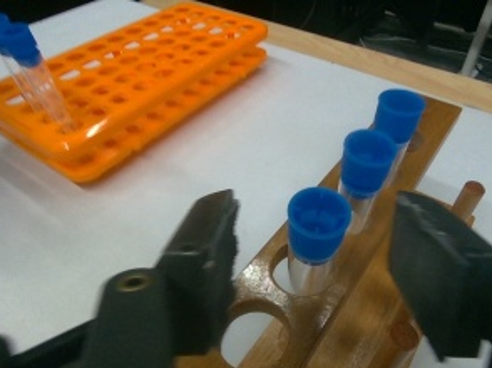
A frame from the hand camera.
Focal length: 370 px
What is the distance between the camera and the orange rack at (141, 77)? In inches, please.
around 11.7 in

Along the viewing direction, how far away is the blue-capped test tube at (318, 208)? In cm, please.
around 9.9 cm

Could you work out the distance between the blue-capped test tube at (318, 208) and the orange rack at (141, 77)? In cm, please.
around 25.5 cm

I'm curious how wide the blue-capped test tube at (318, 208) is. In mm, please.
around 14 mm

